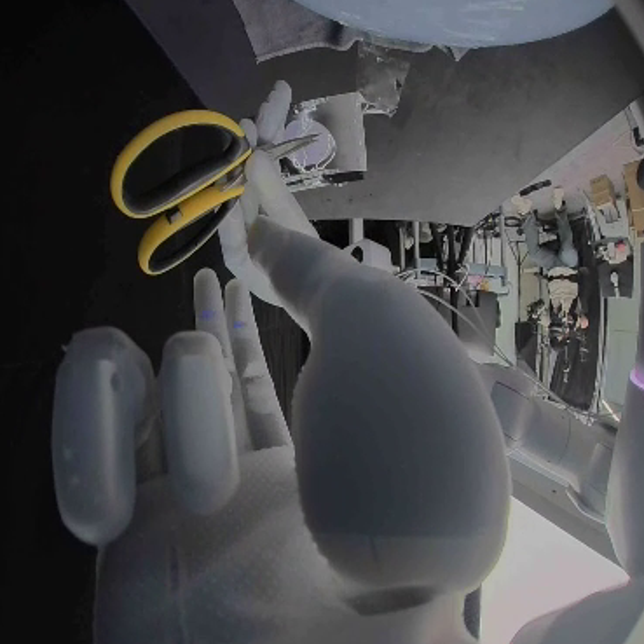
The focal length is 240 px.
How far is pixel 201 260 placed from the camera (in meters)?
0.731

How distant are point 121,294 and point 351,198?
22.05 inches

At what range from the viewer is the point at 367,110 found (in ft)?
0.921

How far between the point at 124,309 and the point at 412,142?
25.31 inches

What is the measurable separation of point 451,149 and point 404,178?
116 mm

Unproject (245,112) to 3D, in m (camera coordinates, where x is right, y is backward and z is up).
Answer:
(-0.107, -0.288, 0.252)

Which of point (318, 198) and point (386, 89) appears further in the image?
point (318, 198)

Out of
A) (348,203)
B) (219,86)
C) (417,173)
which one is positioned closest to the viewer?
(219,86)

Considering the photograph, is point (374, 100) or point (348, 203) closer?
point (374, 100)

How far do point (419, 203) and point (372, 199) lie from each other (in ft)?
0.378

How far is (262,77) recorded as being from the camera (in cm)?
23.8

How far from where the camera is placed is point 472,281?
132.3 centimetres

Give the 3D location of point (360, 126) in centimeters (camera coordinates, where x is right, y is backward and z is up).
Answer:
(6.3, -31.3, 23.7)

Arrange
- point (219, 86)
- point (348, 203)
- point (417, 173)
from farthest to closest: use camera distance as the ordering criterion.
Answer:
point (348, 203), point (417, 173), point (219, 86)

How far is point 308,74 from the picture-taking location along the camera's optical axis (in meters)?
0.243

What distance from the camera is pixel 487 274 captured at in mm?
1195

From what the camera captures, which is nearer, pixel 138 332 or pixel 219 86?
pixel 219 86

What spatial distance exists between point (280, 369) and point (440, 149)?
1776mm

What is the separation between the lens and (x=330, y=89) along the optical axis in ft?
0.884

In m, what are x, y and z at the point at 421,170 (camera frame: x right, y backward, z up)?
(0.192, -0.396, 0.230)

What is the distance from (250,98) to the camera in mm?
266

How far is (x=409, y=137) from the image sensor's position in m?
0.319

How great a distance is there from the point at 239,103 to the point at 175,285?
49.1 centimetres
